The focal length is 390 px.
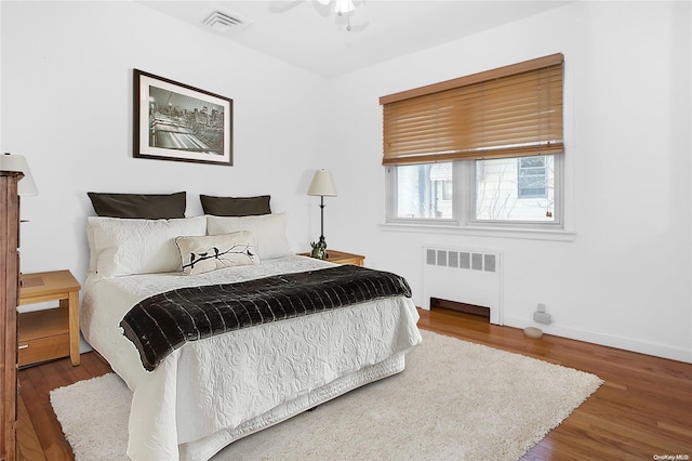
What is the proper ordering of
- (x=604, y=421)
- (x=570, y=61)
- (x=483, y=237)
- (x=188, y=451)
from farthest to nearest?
(x=483, y=237) > (x=570, y=61) > (x=604, y=421) > (x=188, y=451)

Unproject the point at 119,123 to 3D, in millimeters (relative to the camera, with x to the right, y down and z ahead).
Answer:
(-1730, -813, 2969)

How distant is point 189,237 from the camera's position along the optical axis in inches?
107

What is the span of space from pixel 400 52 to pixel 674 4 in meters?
2.10

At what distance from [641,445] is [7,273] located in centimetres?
255

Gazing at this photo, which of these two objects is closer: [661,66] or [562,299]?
[661,66]

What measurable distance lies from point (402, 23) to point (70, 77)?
2554 mm

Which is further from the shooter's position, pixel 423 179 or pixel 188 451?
pixel 423 179

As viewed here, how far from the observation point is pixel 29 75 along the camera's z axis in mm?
2557

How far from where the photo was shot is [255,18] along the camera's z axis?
10.5 feet

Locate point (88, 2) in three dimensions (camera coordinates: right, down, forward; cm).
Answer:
(-184, -163, 278)

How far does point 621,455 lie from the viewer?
1.60m

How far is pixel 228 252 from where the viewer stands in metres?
2.74

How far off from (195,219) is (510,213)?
8.61 feet

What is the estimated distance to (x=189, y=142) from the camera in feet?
11.1

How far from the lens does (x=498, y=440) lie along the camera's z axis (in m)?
1.69

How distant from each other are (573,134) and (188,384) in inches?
120

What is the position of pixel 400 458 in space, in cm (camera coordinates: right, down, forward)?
(22, 92, 158)

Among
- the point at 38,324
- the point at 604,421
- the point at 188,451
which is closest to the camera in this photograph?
the point at 188,451

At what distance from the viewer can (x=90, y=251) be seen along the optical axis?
2805mm

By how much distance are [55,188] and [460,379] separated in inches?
116

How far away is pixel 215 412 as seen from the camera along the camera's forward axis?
151 cm

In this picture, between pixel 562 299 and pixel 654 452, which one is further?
pixel 562 299
